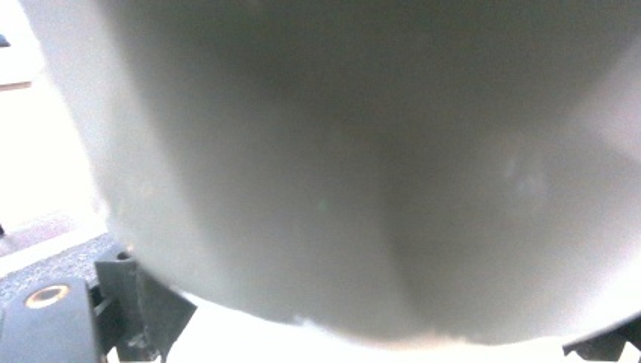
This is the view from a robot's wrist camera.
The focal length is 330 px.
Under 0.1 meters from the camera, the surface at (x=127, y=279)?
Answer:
Yep.
